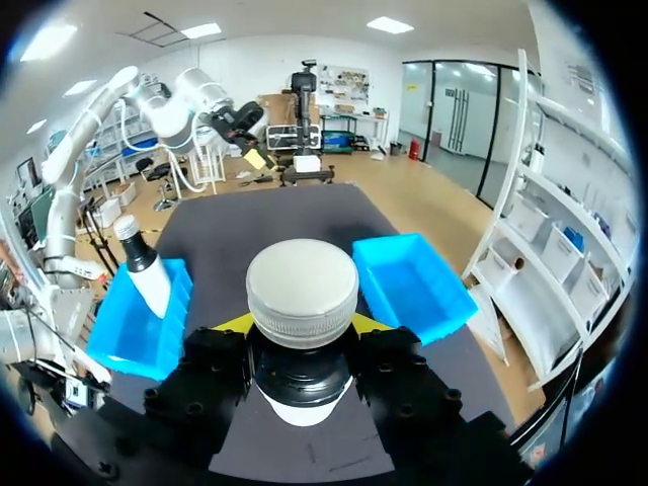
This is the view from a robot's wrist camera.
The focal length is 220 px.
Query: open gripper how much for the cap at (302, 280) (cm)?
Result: 4 centimeters
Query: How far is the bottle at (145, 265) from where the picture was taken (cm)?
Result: 25 centimeters
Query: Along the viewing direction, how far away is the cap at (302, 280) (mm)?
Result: 79 millimeters
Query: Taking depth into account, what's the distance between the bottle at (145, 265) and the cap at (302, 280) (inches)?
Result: 12 inches
